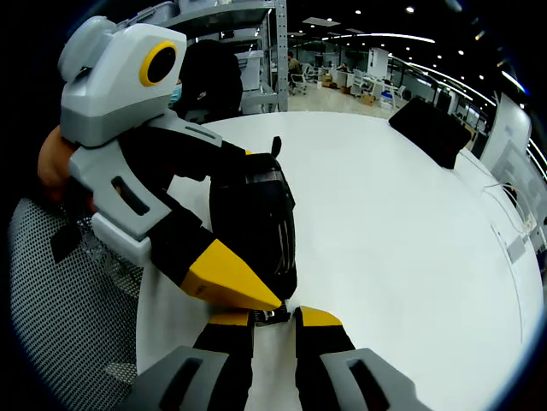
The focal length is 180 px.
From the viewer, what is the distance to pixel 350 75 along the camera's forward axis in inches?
104.71

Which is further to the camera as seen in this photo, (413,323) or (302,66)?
(302,66)

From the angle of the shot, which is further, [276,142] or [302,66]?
[302,66]

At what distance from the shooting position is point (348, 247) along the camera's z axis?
158 mm

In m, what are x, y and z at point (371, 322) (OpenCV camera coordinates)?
(0.076, 0.083, 0.111)

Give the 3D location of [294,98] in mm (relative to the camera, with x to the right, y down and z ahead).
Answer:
(332, -2080, 2668)

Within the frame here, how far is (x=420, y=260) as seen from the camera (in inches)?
5.56

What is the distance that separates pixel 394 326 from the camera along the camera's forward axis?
10.5 cm

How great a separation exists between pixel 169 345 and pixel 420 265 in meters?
0.243

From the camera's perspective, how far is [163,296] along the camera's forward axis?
0.416ft

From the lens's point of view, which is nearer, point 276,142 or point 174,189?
point 174,189

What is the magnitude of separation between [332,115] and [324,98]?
3.099 m

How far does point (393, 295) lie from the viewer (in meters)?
0.123

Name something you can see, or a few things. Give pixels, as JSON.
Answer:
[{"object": "blade hook", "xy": [273, 313]}]

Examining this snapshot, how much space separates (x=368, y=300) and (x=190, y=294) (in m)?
0.131

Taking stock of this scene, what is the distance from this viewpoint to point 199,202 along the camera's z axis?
201 millimetres

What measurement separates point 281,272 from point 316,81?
4.593 m

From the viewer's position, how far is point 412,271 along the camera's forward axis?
0.135 m
